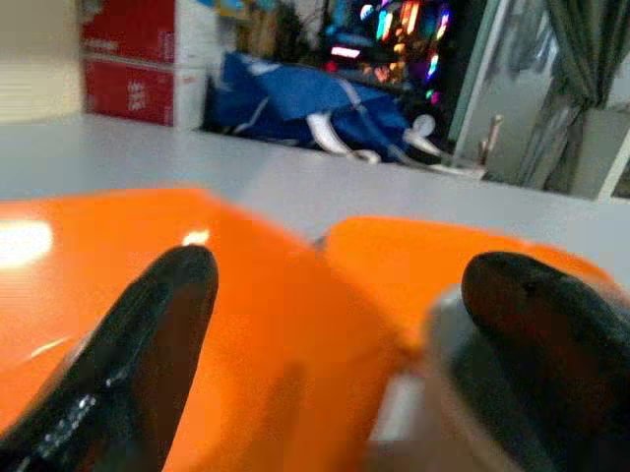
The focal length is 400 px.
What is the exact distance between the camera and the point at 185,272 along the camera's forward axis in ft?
0.258

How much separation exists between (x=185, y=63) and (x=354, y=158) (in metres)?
0.325

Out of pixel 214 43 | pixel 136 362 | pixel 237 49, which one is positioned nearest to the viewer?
pixel 136 362

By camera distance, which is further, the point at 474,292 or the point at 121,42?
the point at 121,42

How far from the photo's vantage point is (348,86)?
2.463ft

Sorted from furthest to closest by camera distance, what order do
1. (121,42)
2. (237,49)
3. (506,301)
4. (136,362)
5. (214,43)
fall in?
(237,49) > (214,43) > (121,42) > (506,301) > (136,362)

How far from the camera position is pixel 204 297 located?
0.088m

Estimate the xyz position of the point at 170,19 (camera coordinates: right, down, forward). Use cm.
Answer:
(-22.1, -32.4, 59.5)

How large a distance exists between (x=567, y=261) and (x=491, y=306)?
0.283 meters

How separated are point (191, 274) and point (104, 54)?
2.239 feet

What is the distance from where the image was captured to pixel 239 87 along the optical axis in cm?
72.6

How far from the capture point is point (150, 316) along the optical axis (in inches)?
2.53

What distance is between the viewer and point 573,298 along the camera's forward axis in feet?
0.230

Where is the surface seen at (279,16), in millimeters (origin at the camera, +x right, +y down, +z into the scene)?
(-103, -592, 1074)

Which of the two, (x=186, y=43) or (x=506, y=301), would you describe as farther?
(x=186, y=43)

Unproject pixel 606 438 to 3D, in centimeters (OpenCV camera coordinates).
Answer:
(4.5, 3.2, 6.1)

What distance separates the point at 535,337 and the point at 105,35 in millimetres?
724

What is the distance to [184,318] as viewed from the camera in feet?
0.248

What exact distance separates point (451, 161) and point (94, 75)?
2.128ft

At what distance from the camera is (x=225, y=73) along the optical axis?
73.7 centimetres

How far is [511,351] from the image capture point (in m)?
0.084

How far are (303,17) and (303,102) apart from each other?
0.562 m

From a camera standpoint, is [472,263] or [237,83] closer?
[472,263]
